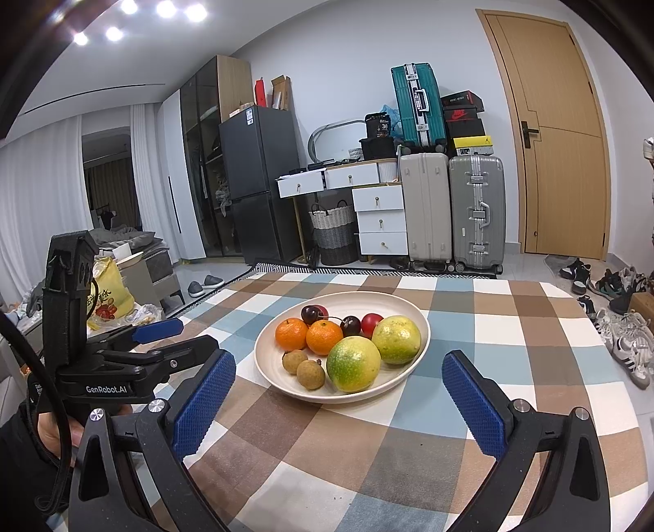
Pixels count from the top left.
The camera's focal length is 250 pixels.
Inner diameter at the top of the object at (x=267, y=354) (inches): 8
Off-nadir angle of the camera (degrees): 72
